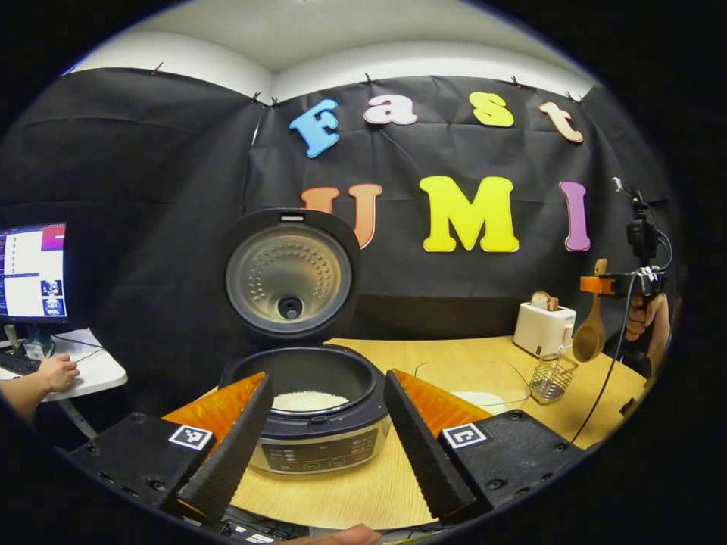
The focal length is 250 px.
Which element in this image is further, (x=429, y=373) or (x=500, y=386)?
(x=429, y=373)

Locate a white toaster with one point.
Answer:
[543, 328]

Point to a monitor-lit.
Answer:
(23, 270)

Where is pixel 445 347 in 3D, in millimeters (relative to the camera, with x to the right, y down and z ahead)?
(273, 271, 717)

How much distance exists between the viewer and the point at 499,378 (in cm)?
40.9

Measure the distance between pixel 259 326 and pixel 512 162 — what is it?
0.94 metres

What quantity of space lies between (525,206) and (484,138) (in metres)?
0.31

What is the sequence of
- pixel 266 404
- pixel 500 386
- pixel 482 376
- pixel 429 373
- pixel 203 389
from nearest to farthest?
1. pixel 266 404
2. pixel 500 386
3. pixel 482 376
4. pixel 429 373
5. pixel 203 389

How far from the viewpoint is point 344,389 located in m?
0.34

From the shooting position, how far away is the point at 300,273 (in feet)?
1.16

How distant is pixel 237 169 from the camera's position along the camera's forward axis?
2.814 feet

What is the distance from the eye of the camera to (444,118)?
0.71 meters

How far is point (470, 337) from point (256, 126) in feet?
4.64

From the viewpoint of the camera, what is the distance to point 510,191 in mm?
664

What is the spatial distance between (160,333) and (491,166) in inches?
53.19

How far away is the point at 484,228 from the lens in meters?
0.71

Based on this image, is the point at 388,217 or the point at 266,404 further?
the point at 388,217

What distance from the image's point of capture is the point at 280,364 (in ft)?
1.10

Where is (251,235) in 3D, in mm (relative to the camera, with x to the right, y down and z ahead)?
(-146, -56, 288)
